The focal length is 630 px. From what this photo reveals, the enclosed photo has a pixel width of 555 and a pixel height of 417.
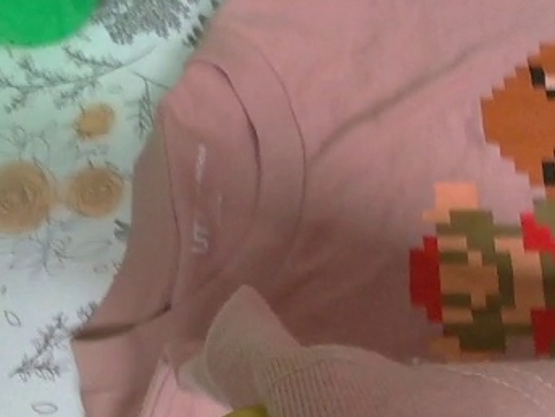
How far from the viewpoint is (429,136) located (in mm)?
325

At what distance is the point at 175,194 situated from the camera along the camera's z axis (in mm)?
315

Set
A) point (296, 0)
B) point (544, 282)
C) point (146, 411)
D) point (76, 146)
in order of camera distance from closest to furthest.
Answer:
point (146, 411)
point (544, 282)
point (76, 146)
point (296, 0)

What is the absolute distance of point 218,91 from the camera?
13.07 inches

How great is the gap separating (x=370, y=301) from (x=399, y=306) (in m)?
0.014

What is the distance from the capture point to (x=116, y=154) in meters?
0.325

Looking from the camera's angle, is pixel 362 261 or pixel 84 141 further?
pixel 84 141

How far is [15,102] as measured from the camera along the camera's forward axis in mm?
334

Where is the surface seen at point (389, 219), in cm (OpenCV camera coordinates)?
(5.5, 0.5, 31.2)

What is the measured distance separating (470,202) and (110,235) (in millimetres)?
180

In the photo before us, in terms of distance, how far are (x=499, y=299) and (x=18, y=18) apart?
26.1 centimetres

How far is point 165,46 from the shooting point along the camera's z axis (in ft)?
1.128

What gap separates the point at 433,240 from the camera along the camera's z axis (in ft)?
1.010

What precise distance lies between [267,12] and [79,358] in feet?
0.666

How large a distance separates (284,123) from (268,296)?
91 mm

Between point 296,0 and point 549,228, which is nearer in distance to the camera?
point 549,228

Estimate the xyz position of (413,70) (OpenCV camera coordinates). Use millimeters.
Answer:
(73, -74, 338)

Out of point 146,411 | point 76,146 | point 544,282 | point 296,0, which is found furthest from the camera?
point 296,0

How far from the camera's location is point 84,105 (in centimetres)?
33.3

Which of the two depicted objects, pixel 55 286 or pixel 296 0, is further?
pixel 296 0

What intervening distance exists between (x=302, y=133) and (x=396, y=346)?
0.382 feet

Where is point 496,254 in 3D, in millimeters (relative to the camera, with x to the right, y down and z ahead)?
(106, 22, 305)

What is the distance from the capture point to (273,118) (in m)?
0.329
